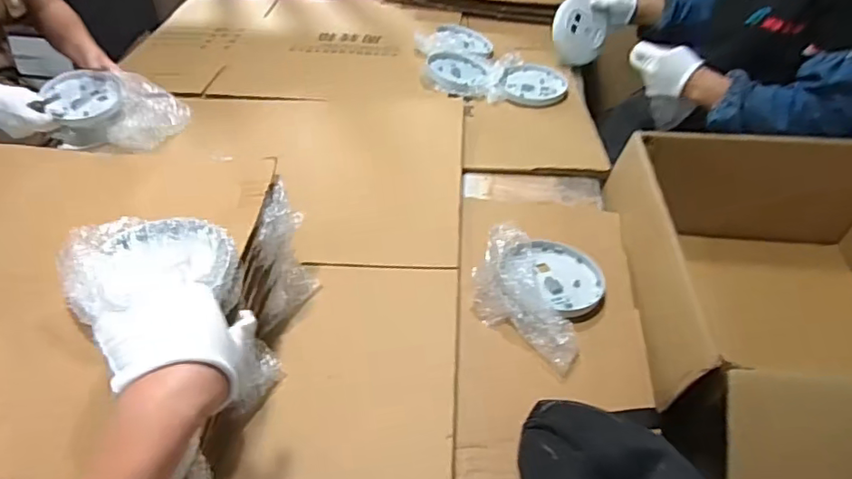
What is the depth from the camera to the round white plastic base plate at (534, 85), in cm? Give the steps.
Edge pixels: (499, 81), (568, 92)
Real size across the line of sight ≈ 14.2 cm
Apparent size = √((568 − 499)² + (92 − 81)²) = 70 px
Focal length ≈ 540 px
Depth = focal length × real size ÷ apparent size = 540 × 14.2 ÷ 70 = 109.5 cm
